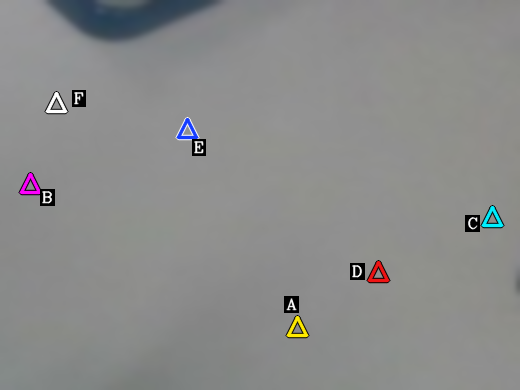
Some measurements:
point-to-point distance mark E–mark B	0.051 metres
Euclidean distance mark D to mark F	0.105 metres
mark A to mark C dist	0.074 metres
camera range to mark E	0.213 metres
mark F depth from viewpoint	0.209 metres
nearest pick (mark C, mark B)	Mark B
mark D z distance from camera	0.195 metres
